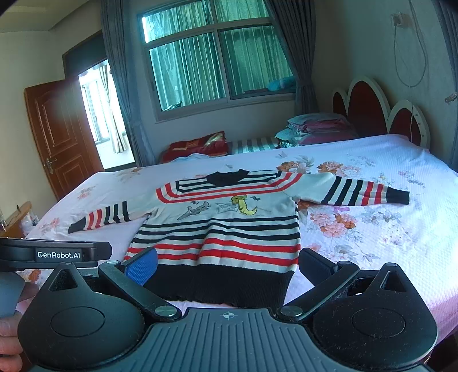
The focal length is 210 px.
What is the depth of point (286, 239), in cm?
43.9
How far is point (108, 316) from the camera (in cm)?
4.8
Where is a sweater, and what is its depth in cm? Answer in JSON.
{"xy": [225, 234], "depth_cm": 47.8}
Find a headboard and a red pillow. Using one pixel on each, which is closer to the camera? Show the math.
Headboard: at (365, 106), depth ≈ 130.5 cm
Red pillow: at (213, 145), depth ≈ 187.1 cm
Compare the depths: 130.5 < 187.1
Answer: headboard
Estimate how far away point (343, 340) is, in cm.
4.0
